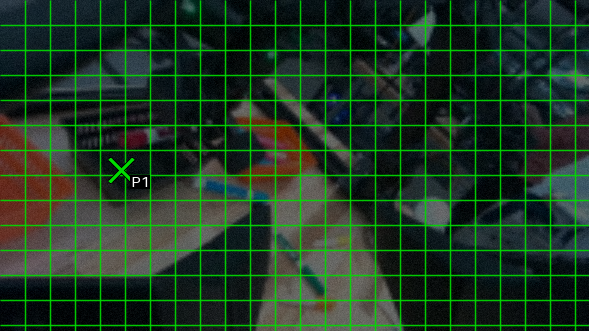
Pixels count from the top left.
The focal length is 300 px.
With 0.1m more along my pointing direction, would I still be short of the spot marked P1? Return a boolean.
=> True
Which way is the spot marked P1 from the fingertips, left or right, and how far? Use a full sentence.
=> The side-to-side move that centers the gripper on the spot marked P1 is 0.232m to the left.
